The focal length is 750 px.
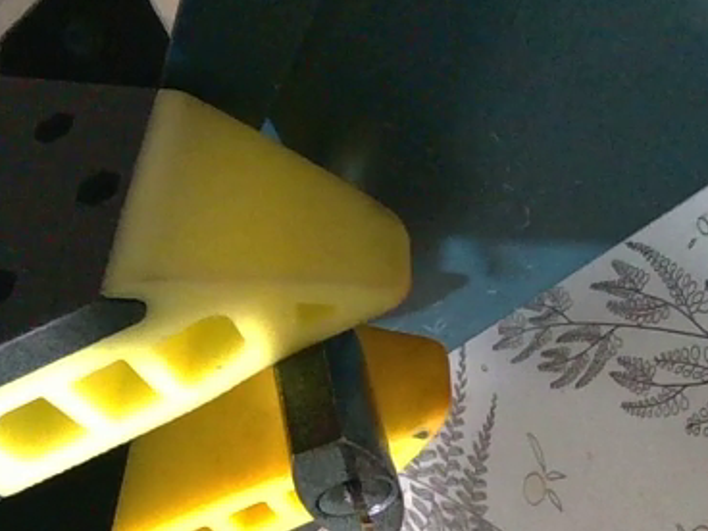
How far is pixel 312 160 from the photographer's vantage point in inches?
4.53

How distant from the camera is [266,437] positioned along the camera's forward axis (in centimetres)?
11.5

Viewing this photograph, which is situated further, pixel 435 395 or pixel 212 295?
pixel 435 395

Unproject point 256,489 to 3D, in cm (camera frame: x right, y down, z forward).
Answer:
(-1.5, 3.5, 11.6)

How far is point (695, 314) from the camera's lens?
0.141 m

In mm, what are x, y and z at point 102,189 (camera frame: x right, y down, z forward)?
(-32, -9, 97)

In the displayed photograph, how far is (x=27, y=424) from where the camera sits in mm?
95

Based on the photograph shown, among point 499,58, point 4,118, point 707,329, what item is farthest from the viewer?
point 707,329

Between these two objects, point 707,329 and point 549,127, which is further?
point 707,329

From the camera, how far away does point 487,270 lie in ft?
0.403

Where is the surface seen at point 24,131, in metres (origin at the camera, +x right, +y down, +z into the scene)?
(-0.045, -0.018, 0.107)

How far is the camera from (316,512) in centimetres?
9.8

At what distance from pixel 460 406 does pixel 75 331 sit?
0.149m

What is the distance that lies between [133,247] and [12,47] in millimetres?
82

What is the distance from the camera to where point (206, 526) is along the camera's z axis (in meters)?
0.121

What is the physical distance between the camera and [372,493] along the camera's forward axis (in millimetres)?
98

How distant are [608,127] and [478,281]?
42mm

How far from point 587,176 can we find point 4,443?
0.266ft

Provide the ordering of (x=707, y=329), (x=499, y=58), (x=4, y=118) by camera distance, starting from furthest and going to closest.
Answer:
(x=707, y=329), (x=4, y=118), (x=499, y=58)

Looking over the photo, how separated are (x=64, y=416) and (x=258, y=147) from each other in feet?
0.141

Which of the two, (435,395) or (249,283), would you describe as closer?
(249,283)

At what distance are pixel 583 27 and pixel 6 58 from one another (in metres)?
0.112

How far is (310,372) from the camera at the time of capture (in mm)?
98
